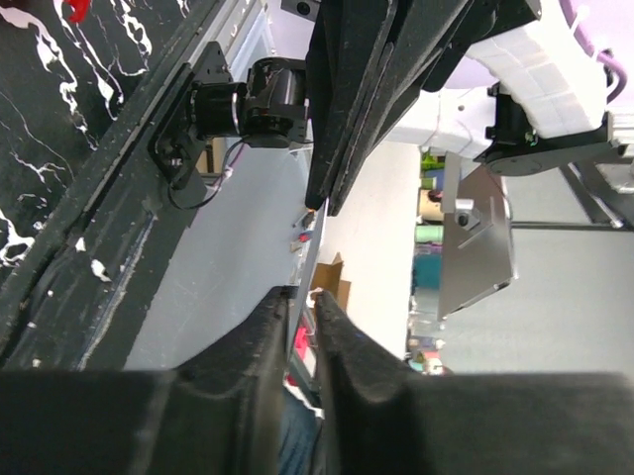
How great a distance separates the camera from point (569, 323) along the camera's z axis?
8.452 feet

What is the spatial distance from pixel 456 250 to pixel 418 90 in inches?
32.98

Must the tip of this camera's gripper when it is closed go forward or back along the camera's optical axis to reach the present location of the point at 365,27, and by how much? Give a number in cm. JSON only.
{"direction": "back", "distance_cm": 1.8}

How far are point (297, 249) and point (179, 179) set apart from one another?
0.482 meters

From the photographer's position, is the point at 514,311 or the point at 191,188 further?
the point at 514,311

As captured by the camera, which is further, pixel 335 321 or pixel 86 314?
pixel 86 314

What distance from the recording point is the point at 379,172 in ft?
10.205

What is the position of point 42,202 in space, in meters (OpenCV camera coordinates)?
(-0.206, -0.026, 0.313)

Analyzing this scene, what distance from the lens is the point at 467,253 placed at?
0.936 metres

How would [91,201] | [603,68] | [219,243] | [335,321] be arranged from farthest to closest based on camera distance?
[219,243], [603,68], [91,201], [335,321]

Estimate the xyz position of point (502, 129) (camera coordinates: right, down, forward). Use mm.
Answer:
(190, -111, 441)

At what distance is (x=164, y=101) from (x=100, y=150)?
0.113 m

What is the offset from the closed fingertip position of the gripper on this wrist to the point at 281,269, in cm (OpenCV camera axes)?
(-6.4, 4.5, 69.9)

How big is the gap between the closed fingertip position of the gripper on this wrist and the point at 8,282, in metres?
0.253

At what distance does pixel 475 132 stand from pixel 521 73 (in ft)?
0.363

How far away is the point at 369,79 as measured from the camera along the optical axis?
0.448ft

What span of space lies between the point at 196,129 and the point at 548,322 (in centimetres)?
268.1

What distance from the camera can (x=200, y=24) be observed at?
1.690 ft

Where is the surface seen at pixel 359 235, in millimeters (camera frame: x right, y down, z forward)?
(276, -16, 2848)

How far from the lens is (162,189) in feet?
1.509

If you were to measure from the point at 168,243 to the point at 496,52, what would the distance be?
36.4 cm

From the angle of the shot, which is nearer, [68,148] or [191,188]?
[68,148]

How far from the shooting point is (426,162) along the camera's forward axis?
3.260 meters

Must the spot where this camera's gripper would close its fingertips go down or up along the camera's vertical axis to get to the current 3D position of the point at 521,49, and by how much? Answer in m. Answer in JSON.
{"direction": "up", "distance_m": 0.149}

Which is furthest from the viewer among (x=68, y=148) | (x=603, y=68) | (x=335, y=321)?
(x=603, y=68)

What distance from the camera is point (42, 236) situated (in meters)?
0.315

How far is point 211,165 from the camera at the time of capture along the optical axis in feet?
1.784
